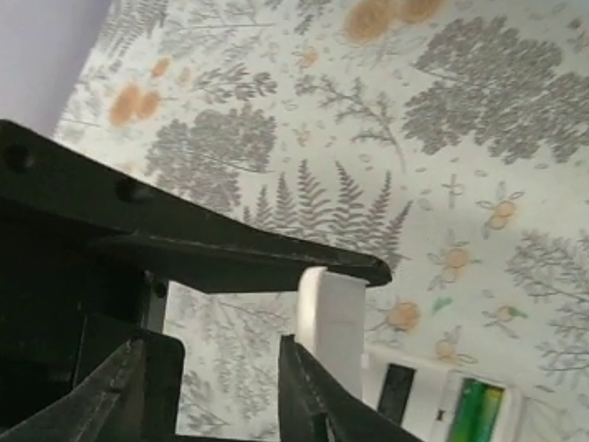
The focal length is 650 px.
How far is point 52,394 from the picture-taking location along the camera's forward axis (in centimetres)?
18.5

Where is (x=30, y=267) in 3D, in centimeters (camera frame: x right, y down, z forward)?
(-7.6, 1.3, 17.9)

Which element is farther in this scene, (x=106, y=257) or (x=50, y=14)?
(x=50, y=14)

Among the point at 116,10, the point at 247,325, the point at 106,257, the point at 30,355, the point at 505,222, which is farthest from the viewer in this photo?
the point at 116,10

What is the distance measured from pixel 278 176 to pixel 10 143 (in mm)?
322

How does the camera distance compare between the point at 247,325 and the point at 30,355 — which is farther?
the point at 247,325

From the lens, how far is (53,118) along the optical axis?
2.479 feet

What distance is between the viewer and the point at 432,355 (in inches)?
14.31

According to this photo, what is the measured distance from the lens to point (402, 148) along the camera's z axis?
16.66 inches

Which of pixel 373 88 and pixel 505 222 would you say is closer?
pixel 505 222

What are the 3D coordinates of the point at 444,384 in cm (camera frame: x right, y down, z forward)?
(7.5, 8.3, 33.5)

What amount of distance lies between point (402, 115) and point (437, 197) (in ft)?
0.219

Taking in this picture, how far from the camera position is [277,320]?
1.431 feet

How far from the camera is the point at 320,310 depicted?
0.171m

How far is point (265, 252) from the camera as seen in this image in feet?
0.616

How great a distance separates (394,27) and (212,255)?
32.0 cm

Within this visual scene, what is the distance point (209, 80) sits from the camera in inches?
22.62

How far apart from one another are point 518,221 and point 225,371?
0.215 metres

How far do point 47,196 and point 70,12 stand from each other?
641mm

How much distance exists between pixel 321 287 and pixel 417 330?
21.5 centimetres

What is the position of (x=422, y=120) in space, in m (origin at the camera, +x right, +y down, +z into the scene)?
(0.078, -0.062, 0.422)

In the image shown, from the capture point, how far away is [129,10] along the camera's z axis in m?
0.703

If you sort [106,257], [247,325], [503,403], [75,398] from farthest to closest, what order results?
[247,325], [503,403], [106,257], [75,398]
